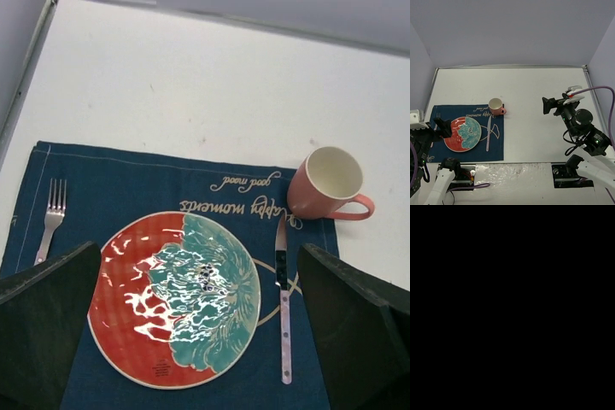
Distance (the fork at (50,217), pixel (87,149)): 117 millimetres
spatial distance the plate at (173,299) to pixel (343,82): 521 millimetres
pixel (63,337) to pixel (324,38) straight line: 757 millimetres
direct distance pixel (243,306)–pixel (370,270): 210 millimetres
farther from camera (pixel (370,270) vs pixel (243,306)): pixel (370,270)
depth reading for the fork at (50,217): 452 millimetres
